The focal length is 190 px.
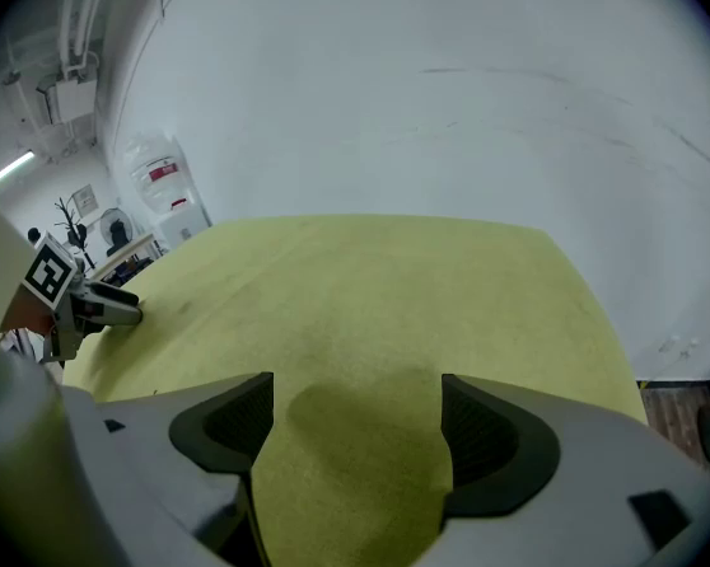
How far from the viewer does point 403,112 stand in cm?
35.2

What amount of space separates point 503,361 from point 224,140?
3.392ft

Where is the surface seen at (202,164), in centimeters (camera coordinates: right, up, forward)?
(-76.9, 59.3, 72.5)

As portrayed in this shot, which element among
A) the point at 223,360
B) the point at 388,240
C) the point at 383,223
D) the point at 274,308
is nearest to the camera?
the point at 223,360

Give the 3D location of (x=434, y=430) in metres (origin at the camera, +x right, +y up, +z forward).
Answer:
(0.044, -0.083, 0.089)

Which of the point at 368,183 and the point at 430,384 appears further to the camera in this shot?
the point at 368,183

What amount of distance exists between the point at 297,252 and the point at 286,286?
83 millimetres

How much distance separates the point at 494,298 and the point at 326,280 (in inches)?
6.82

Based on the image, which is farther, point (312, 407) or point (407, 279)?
point (407, 279)

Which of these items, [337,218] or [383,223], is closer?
[383,223]

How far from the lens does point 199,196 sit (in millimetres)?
886

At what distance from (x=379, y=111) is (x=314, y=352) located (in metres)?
0.533

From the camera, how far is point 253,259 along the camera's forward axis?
0.284 metres

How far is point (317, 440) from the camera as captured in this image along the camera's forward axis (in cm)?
9.4

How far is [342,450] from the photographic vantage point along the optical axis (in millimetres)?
87

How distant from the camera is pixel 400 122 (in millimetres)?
370

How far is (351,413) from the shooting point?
0.105m

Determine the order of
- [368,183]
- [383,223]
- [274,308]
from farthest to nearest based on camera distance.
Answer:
1. [368,183]
2. [383,223]
3. [274,308]

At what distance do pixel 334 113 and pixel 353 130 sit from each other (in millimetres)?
75

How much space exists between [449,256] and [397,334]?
0.430 feet

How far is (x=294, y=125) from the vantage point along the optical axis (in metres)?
0.469

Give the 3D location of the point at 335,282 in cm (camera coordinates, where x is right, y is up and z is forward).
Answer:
(-2.2, 0.1, 21.0)

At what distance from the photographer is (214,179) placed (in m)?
0.755
